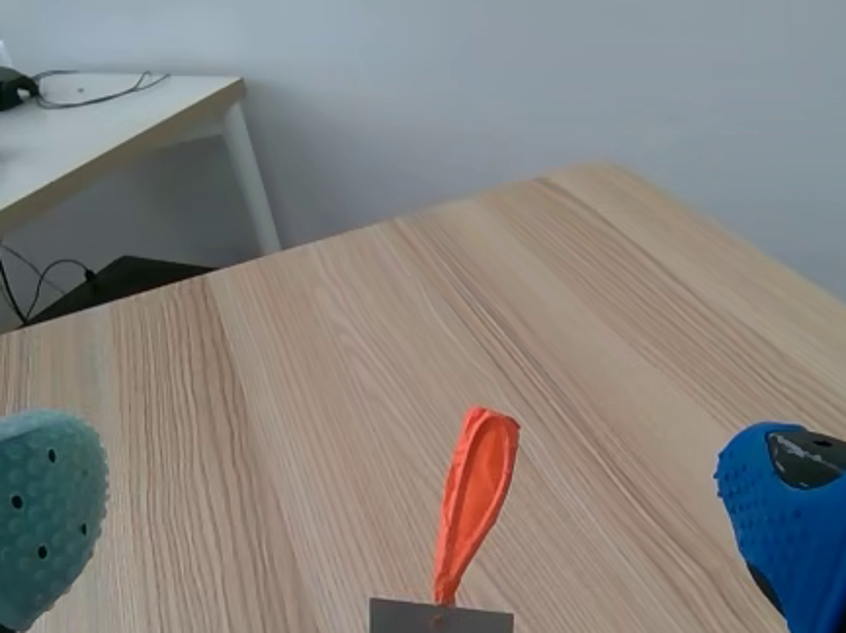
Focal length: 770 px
### How long would the orange tag at [483, 462] be if I held it up to a ruler (cm)? Reply in plain English.
The longest visible dimension of the orange tag at [483, 462] is 5.6 centimetres.

### camera to the orange tag at [483, 462] distance pls
Measure in cm. Reply in plain English.
The distance between the lens and the orange tag at [483, 462] is 22.3 centimetres.

